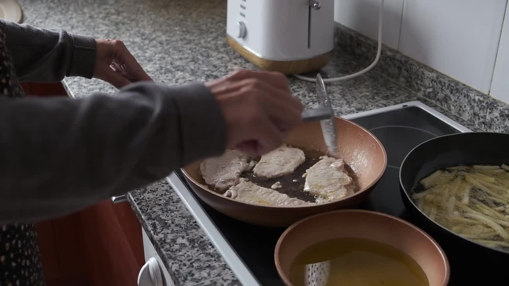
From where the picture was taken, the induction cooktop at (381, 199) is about 1.088 meters away.
